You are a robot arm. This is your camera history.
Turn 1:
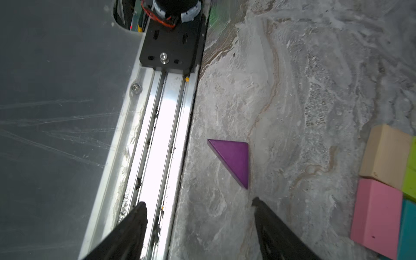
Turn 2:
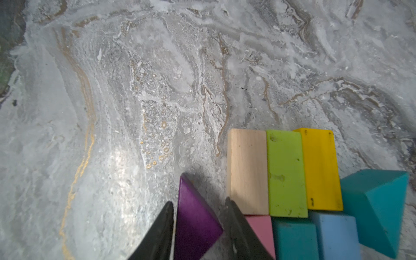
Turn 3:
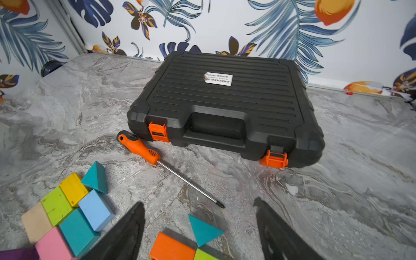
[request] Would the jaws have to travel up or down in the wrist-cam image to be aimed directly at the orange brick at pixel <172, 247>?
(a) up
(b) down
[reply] b
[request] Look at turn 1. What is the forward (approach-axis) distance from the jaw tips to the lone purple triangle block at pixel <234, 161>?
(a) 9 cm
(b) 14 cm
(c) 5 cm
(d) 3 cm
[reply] c
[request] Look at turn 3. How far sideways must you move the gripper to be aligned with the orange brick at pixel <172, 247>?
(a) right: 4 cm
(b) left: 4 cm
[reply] b
